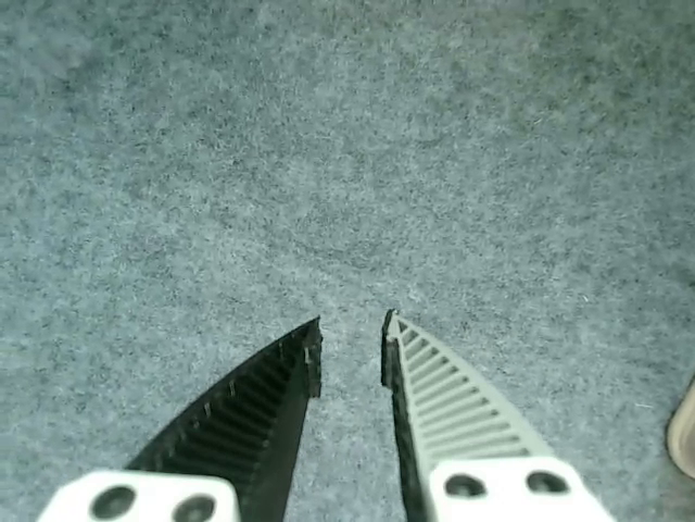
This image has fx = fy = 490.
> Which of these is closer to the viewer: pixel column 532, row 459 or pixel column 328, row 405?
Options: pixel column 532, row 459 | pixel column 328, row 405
pixel column 532, row 459
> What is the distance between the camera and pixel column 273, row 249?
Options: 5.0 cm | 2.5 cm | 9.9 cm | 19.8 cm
19.8 cm
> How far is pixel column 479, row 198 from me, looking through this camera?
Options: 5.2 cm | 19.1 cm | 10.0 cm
19.1 cm
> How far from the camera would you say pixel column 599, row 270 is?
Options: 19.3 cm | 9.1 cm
19.3 cm
